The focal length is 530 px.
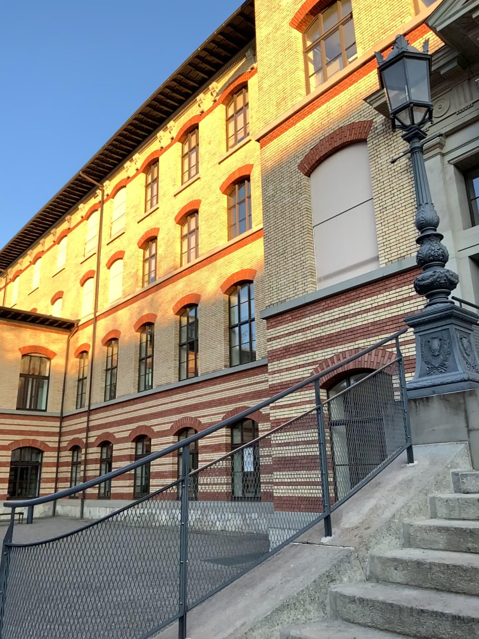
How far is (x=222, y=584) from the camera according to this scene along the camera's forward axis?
2934 millimetres

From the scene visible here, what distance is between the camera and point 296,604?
274cm

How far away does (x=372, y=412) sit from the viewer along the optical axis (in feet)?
12.3

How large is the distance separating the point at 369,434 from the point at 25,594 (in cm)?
228

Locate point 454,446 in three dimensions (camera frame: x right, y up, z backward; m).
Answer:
(1.64, -1.02, -4.05)

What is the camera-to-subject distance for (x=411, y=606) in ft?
8.12

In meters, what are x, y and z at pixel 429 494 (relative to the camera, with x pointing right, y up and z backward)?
(1.27, -1.21, -3.53)

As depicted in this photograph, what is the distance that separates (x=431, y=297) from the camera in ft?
15.9

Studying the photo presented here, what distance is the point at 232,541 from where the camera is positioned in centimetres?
289

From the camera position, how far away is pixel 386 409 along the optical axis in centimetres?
391

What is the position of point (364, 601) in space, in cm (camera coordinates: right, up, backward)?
(62, -142, -262)

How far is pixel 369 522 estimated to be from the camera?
3256mm

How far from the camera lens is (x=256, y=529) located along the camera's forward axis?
2971 mm

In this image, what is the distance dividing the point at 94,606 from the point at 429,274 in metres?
3.81
